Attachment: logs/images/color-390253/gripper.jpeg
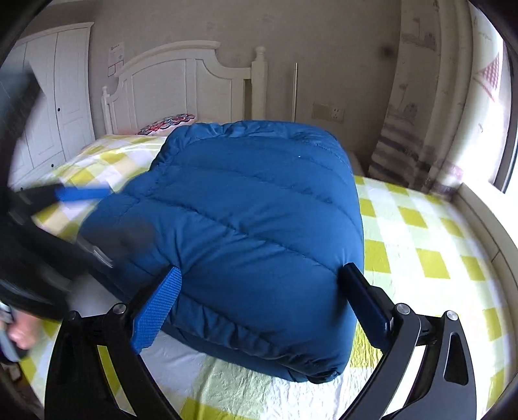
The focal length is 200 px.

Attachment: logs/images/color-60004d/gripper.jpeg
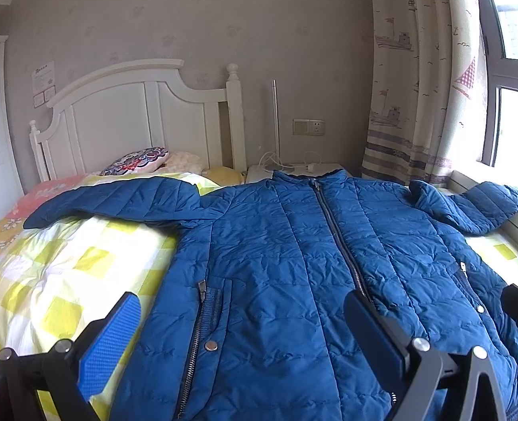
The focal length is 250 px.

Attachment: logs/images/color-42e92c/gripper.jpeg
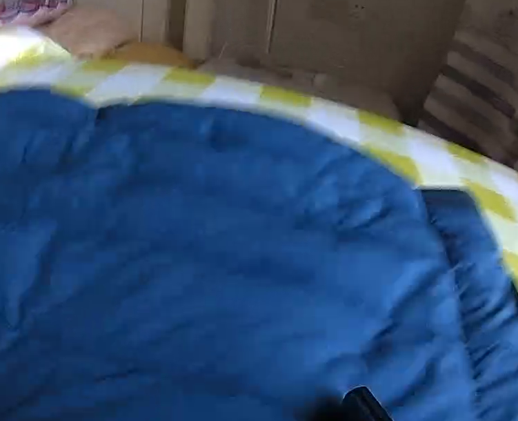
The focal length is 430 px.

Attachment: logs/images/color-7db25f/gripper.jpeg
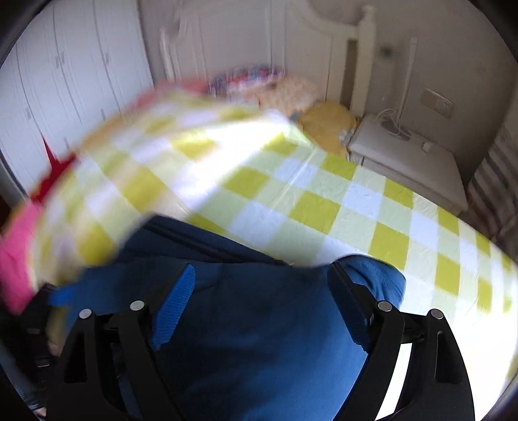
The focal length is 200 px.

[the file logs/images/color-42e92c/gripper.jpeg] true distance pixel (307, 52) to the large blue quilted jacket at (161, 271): 114.1cm
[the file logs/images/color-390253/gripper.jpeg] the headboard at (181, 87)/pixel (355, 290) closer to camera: pixel (355, 290)
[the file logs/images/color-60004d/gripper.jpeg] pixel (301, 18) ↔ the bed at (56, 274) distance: 145.8cm
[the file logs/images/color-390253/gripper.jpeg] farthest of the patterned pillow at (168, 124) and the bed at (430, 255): the patterned pillow
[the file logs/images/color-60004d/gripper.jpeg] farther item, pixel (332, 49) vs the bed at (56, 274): pixel (332, 49)
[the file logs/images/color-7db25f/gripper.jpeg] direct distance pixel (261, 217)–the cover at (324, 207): 9.1cm
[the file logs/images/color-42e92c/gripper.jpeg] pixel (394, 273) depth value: 16.7cm
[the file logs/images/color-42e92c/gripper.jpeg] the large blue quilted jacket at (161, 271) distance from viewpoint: 13.9cm
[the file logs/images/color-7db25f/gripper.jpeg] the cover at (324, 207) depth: 27.6cm
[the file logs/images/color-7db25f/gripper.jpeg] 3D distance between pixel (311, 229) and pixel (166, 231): 17.6cm
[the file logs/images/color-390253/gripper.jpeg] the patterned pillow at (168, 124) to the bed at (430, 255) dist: 114.8cm
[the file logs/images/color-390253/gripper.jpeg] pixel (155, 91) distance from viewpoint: 111.0cm
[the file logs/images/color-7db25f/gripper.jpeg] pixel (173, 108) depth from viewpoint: 37.4cm
